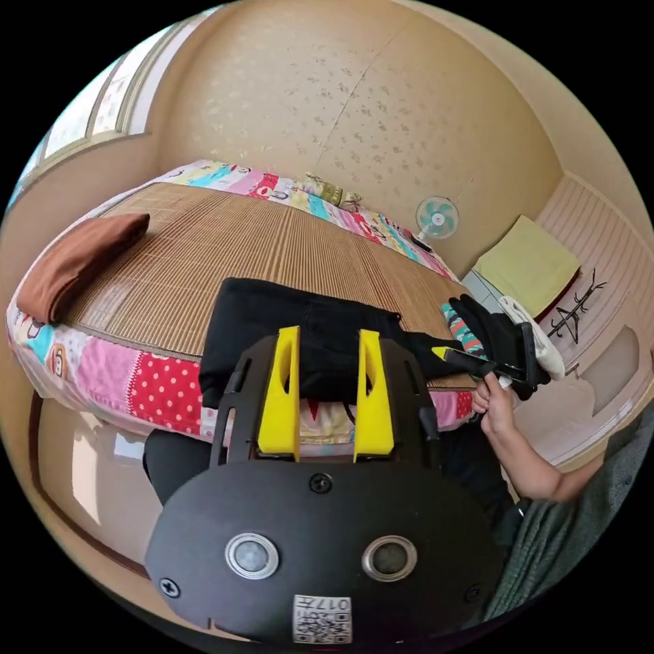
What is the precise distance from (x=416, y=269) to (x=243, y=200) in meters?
1.03

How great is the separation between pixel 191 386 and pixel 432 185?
2327mm

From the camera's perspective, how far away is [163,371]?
235mm

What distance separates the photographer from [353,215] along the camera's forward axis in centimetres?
134.9

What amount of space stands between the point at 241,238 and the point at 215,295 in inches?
11.22

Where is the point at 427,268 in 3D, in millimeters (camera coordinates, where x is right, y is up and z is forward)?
(698, 469, 1215)

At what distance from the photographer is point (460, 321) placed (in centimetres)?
71.2

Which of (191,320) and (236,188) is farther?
(236,188)

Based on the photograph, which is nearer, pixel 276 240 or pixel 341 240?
pixel 276 240

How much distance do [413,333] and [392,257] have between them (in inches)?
25.32

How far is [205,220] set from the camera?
1.727ft

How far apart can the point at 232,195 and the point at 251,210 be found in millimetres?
229

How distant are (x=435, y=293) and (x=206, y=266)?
102.6 cm

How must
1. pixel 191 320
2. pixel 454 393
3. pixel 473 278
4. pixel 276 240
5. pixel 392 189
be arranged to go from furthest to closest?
pixel 473 278
pixel 392 189
pixel 276 240
pixel 454 393
pixel 191 320

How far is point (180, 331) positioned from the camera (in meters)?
0.28

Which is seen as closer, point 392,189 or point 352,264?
point 352,264

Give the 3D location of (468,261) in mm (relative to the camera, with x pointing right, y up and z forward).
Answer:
(1877, 982, 2081)

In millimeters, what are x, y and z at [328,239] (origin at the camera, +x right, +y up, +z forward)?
(-2, 418, 790)

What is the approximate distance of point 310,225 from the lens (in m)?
0.81

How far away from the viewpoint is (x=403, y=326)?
585 millimetres

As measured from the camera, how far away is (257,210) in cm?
71.2

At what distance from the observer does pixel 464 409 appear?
0.44 metres

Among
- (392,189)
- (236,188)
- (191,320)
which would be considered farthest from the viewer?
(392,189)
